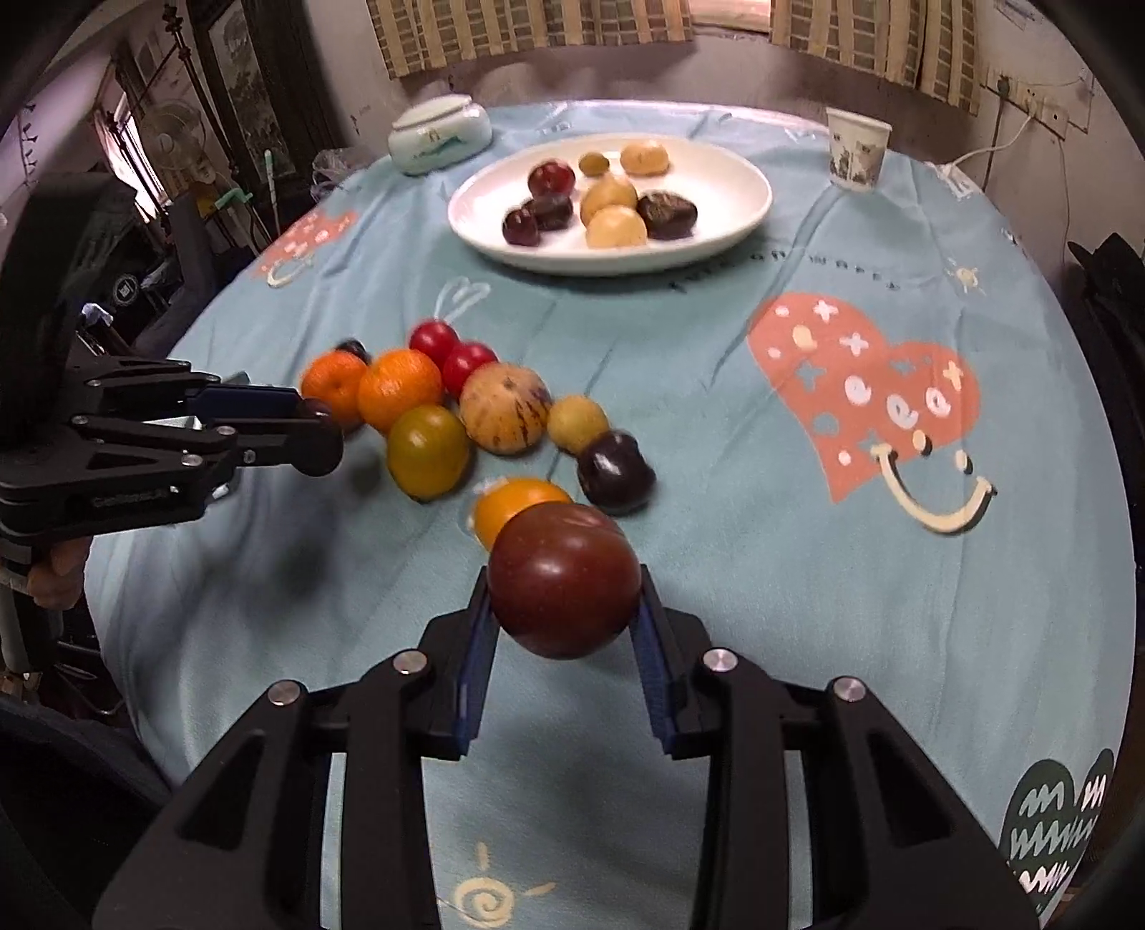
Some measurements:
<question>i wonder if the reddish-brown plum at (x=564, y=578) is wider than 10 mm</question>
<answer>Yes.</answer>
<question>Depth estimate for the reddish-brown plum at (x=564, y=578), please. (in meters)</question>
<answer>I'd estimate 0.095 m.</answer>
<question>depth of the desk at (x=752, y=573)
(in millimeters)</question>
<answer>Maybe 162 mm.</answer>
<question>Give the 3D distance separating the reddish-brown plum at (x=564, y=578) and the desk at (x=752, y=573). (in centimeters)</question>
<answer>Approximately 10.2 cm.</answer>
